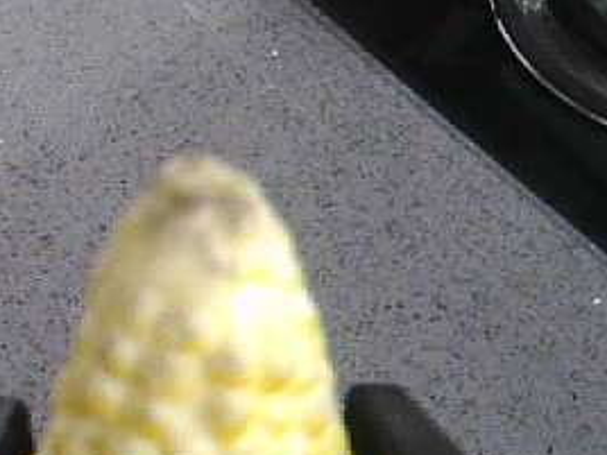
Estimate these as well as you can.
In this image, the depth of the point at [549, 39] is roughly 24.4 inches.
Seen from the camera, the point at [472, 73] lies at a depth of 24.0 inches.
distance from the point at [549, 39] to the point at [229, 186] is roughly 21.4 inches
